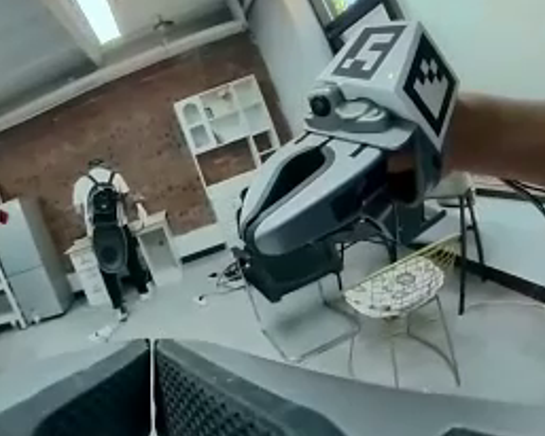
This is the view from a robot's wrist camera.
Question: which one closer to camera, the spot at <168, 327> or the spot at <172, 183>?
Answer: The spot at <168, 327>

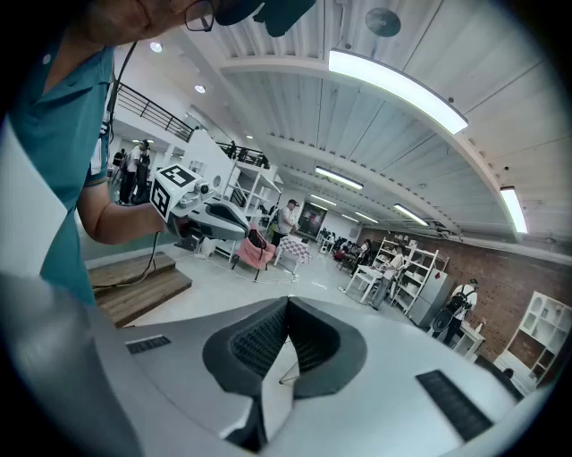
Question: which one closer to camera, the spot at <204, 314> or the spot at <363, 303>?
Answer: The spot at <204, 314>

